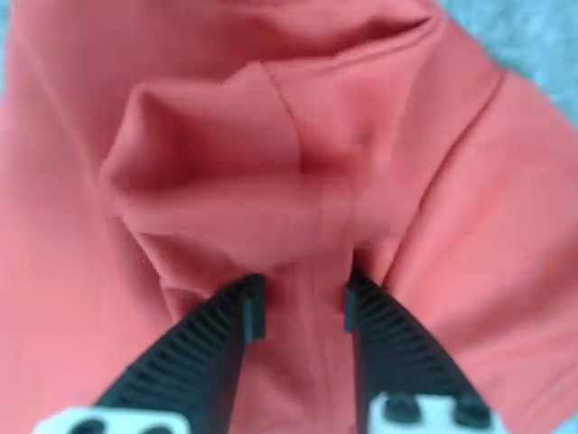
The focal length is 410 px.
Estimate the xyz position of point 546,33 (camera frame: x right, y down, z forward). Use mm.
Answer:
(69, -49, 108)

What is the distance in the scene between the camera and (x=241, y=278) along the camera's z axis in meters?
0.12

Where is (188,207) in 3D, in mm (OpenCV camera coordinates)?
(-27, -3, 109)

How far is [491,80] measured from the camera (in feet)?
0.32

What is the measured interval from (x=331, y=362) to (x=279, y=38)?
0.09 meters

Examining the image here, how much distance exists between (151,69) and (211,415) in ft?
0.26

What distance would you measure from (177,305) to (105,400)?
0.153 feet

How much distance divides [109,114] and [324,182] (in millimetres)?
57

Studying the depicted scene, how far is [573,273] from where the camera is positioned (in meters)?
0.11

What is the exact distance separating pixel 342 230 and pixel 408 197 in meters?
0.02

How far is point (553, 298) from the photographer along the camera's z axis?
11.0cm

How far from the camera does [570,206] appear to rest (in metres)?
0.10

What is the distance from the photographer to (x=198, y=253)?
0.12 meters

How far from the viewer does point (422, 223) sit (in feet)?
0.35

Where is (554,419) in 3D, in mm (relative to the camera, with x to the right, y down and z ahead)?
(82, 62, 124)

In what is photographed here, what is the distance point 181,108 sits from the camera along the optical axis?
10.1 cm

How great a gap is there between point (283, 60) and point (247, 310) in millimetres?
66

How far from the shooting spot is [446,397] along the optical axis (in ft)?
0.25
